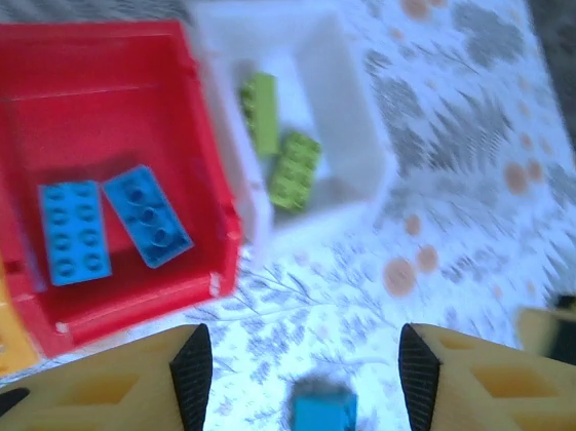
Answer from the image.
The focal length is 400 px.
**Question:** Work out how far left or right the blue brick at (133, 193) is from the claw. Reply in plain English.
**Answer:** About 11.5 centimetres left.

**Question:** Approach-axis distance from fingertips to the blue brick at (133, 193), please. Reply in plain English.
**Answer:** Around 17.7 centimetres forward.

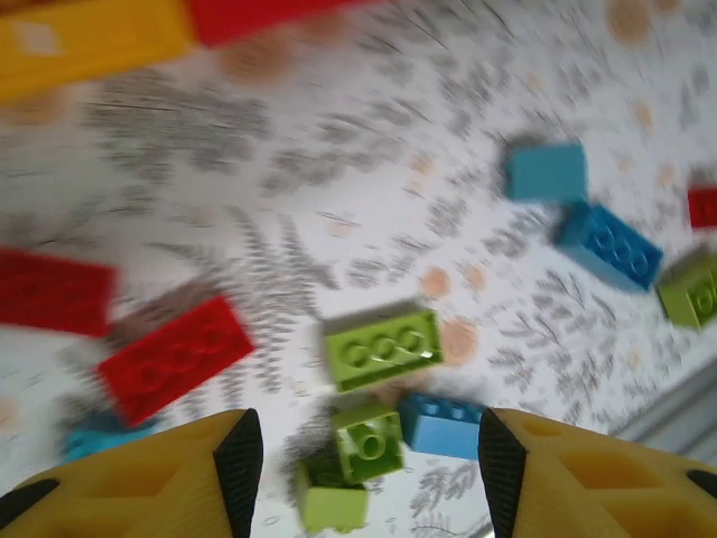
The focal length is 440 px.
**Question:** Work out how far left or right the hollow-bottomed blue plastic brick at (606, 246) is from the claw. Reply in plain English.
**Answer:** About 15.0 centimetres right.

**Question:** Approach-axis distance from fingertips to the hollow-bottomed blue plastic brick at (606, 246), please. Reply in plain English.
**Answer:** Around 18.0 centimetres forward.

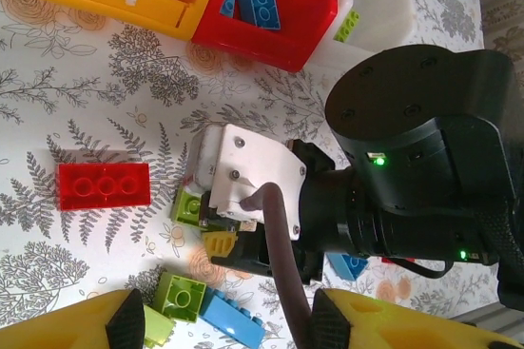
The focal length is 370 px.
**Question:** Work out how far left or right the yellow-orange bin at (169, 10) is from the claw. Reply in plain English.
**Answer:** About 4.4 centimetres left.

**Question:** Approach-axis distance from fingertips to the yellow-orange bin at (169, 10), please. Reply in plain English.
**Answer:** Around 23.9 centimetres forward.

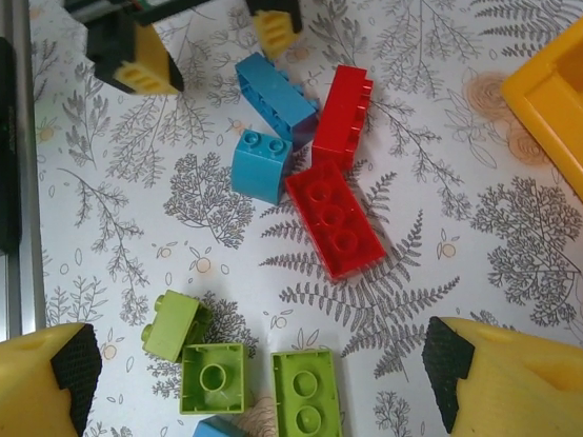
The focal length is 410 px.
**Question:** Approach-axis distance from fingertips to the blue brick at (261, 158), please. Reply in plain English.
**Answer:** Around 15.8 centimetres forward.

